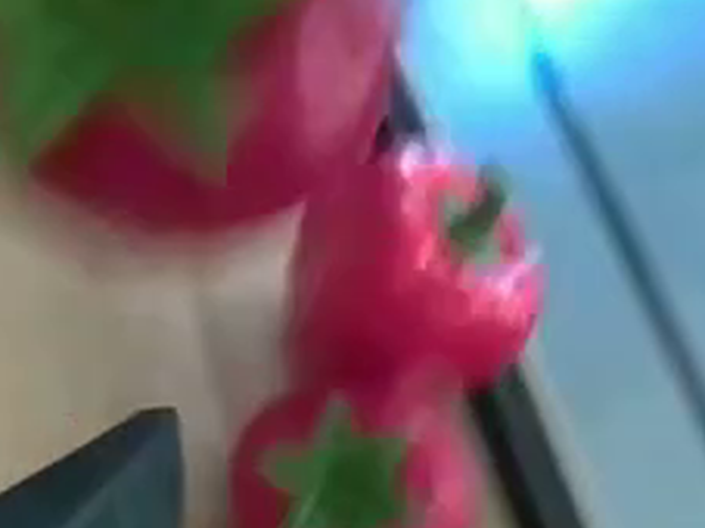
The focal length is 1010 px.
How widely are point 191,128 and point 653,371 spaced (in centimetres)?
180.7

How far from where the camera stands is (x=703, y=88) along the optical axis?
100.47 inches

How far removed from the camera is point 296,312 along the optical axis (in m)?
0.327

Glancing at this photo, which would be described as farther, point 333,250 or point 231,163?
point 333,250

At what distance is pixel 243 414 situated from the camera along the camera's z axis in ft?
1.066

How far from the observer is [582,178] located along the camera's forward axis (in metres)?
2.055

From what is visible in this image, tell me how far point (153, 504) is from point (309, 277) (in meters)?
0.227

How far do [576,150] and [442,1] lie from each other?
1.420 feet

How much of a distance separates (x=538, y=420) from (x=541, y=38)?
2044 millimetres

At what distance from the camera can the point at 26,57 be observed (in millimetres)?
121

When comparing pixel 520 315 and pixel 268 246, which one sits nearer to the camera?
pixel 520 315

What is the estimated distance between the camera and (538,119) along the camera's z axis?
2.101 metres

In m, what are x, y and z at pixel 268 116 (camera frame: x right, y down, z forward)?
(-0.010, -0.018, 0.126)

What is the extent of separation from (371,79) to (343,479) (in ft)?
0.486

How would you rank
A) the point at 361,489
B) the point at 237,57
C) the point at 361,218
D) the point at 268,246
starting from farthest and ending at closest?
the point at 268,246 → the point at 361,218 → the point at 361,489 → the point at 237,57

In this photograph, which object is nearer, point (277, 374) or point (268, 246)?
point (277, 374)

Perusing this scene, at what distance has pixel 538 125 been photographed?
208.6cm

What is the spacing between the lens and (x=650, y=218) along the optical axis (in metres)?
2.101

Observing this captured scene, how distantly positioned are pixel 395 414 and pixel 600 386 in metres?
1.526

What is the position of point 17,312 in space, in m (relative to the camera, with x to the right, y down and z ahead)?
(-0.100, 0.015, 0.305)

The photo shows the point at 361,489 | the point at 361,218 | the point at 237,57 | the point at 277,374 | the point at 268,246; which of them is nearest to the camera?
the point at 237,57

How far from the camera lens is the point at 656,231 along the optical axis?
2.085 meters

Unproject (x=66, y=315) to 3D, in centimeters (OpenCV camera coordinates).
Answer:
(-8.7, 1.6, 31.3)
